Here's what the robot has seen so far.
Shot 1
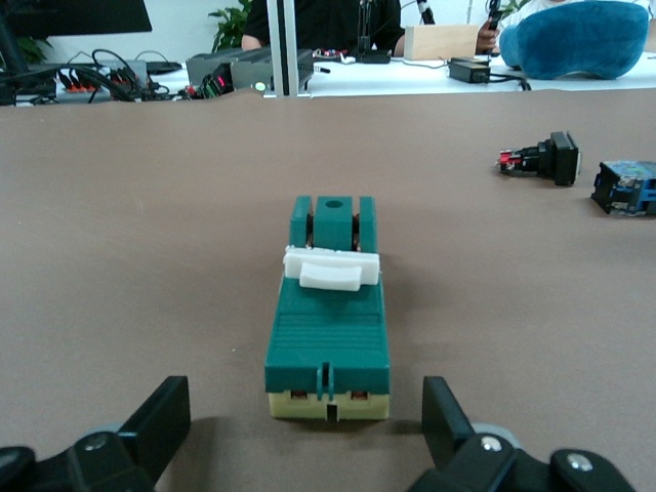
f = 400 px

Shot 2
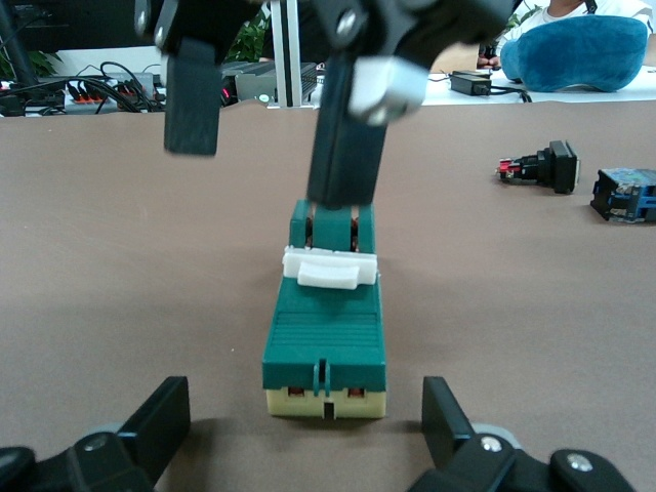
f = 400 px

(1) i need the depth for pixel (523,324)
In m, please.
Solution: approximately 0.192 m
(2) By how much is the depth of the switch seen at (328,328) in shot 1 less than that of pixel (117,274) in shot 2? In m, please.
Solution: 0.092 m
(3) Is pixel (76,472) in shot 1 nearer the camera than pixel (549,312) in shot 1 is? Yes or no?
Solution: yes
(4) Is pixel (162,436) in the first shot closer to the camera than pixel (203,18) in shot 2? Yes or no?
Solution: yes
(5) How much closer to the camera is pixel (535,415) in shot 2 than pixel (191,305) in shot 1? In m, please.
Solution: 0.060 m
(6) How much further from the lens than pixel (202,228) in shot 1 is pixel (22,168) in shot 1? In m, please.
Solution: approximately 0.119 m
